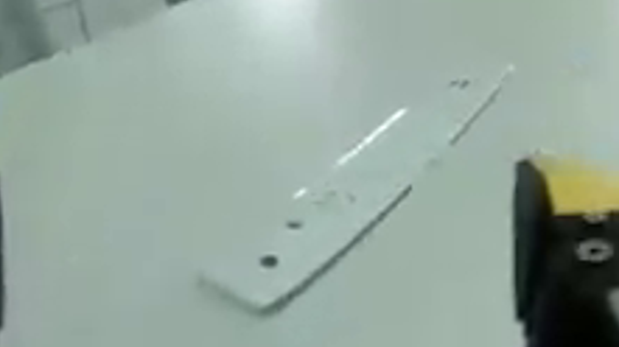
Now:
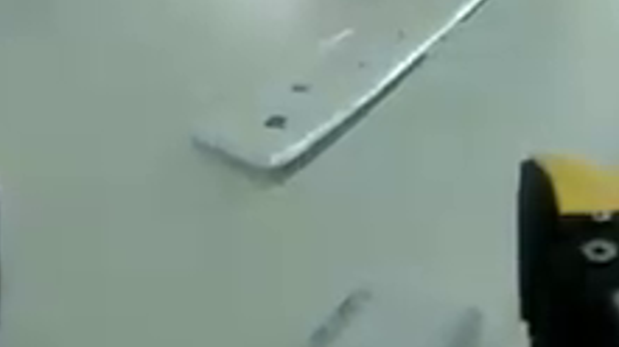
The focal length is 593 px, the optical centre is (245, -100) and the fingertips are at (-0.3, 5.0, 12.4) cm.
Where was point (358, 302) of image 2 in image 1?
out of view
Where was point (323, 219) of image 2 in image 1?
out of view
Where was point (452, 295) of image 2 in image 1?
out of view
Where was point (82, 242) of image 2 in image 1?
out of view
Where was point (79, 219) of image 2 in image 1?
out of view
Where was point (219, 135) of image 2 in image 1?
[220, 273]
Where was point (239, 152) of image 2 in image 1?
[237, 290]
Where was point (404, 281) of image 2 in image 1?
out of view
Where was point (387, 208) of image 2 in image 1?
[366, 343]
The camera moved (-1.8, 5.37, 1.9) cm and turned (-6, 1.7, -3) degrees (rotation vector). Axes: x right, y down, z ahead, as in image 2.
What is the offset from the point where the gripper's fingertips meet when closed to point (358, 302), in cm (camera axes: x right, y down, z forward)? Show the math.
Match in image 1: out of view, so can't triangulate
Depth ≈ 12.3 cm
Right of the camera ≈ 2.9 cm
Down from the camera ≈ 10.2 cm
From the fingertips = (right, down, depth) − fingertips = (2.9, 10.2, 12.3) − (-0.3, 5.0, 12.4) = (3.2, 5.2, -0.1) cm
Between the fingers? no
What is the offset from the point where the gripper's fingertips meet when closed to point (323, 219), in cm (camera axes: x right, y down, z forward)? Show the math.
Match in image 1: out of view, so can't triangulate
Depth ≈ 20.1 cm
Right of the camera ≈ 3.0 cm
Down from the camera ≈ 12.2 cm
From the fingertips = (right, down, depth) − fingertips = (3.0, 12.2, 20.1) − (-0.3, 5.0, 12.4) = (3.3, 7.2, 7.7) cm
Between the fingers? no
